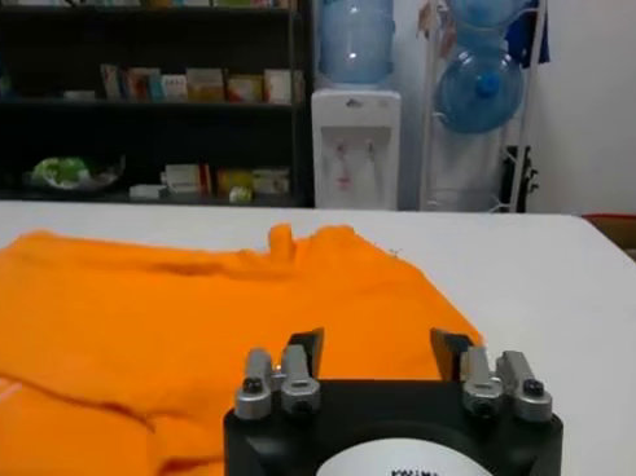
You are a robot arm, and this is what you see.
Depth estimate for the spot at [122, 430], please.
0.279m
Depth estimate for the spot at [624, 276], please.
0.424m
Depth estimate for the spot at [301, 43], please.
1.715m
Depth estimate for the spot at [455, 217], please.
0.600m
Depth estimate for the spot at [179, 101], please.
1.712m
